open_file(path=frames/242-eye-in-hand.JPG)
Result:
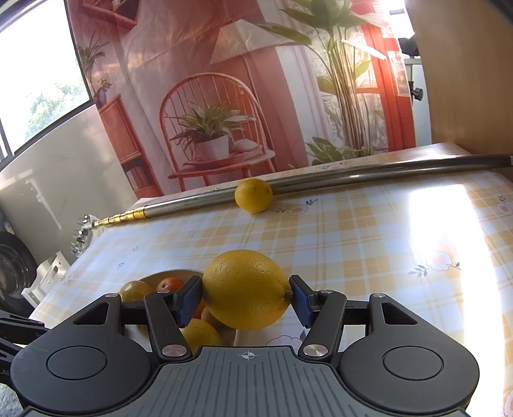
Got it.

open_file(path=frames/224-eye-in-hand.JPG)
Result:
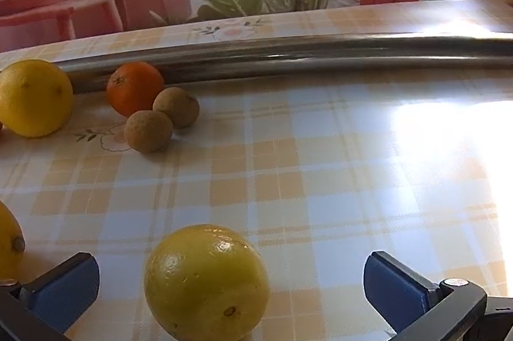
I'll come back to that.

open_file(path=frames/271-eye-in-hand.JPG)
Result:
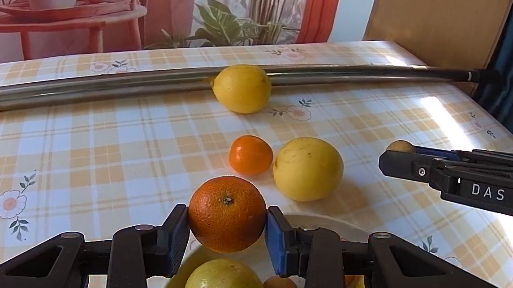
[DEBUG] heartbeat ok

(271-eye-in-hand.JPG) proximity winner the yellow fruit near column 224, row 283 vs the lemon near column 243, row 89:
yellow fruit
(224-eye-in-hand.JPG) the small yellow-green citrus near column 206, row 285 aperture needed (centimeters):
4.7
